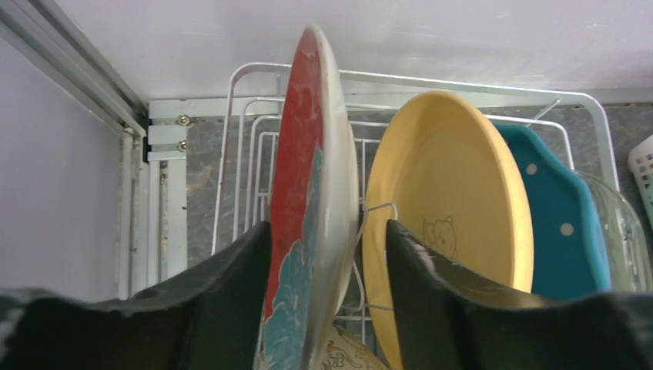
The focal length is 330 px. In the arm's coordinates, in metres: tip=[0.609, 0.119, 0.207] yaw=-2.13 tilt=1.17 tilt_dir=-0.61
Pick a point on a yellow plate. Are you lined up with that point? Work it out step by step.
Yellow plate: at (445, 173)
Where the gripper would land if lowered vertically: (327, 227)
Error right in the picture ≈ 0.081 m
Error up in the picture ≈ 0.044 m
Picture right, in the arm's axes = (cos(yaw), sin(yaw)) = (cos(-2.13), sin(-2.13)) = (-0.531, -0.848)
Picture up, in the arm's axes = (-sin(yaw), cos(yaw)) = (0.848, -0.531)
Move = error right × picture right + error up × picture up = 0.081 × (-0.531, -0.848) + 0.044 × (0.848, -0.531) = (-0.006, -0.092) m
Goal = tip + move = (0.609, 0.119) + (-0.006, -0.092) = (0.603, 0.027) m
Length of the move = √((-0.006)² + (-0.092)²) = 0.092 m
Lined up (within 0.02 m)? 0.092 ≥ 0.02, so no
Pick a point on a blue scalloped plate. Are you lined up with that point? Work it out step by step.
Blue scalloped plate: at (572, 267)
Where the gripper would land if lowered vertically: (327, 227)
Error right in the picture ≈ 0.132 m
Error up in the picture ≈ -0.018 m
Picture right, in the arm's axes = (cos(yaw), sin(yaw)) = (cos(-2.13), sin(-2.13)) = (-0.531, -0.848)
Picture up, in the arm's axes = (-sin(yaw), cos(yaw)) = (0.848, -0.531)
Move = error right × picture right + error up × picture up = 0.132 × (-0.531, -0.848) + (-0.018) × (0.848, -0.531) = (-0.085, -0.102) m
Goal = tip + move = (0.609, 0.119) + (-0.085, -0.102) = (0.524, 0.017) m
Length of the move = √((-0.085)² + (-0.102)²) = 0.133 m
Lined up (within 0.02 m)? 0.133 ≥ 0.02, so no
